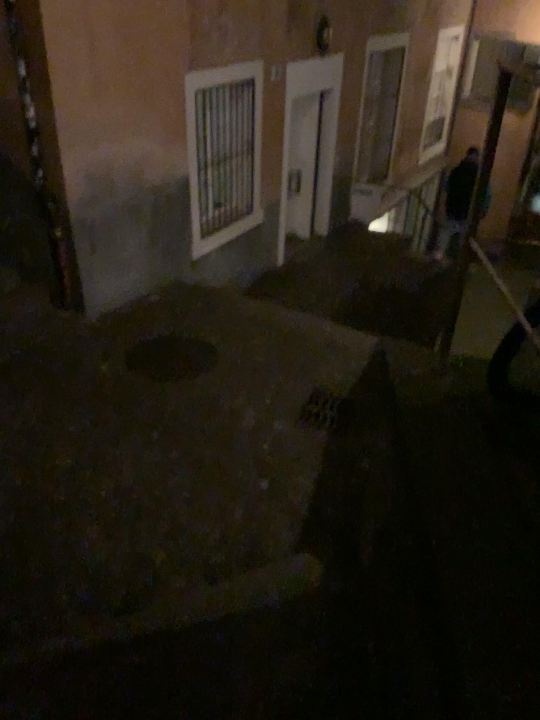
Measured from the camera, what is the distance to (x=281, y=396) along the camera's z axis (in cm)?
443

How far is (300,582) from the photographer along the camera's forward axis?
8.65 feet

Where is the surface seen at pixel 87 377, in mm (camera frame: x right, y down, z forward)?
(-1368, 186, 4516)

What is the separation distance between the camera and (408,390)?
185 cm

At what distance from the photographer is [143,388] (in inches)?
174

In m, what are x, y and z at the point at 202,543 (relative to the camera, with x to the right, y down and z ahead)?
(-0.35, 1.00, 3.13)

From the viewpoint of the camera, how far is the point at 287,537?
10.4ft

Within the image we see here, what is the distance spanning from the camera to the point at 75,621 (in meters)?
2.63

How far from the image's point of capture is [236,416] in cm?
418

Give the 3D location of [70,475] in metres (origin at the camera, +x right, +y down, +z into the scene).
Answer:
(-1.18, 0.73, 3.56)

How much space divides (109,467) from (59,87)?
111 inches

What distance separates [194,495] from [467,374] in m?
2.02

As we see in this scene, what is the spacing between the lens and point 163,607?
2.69 metres

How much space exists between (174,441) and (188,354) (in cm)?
117

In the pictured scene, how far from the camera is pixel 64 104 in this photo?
4520mm

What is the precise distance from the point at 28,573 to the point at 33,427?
124 cm
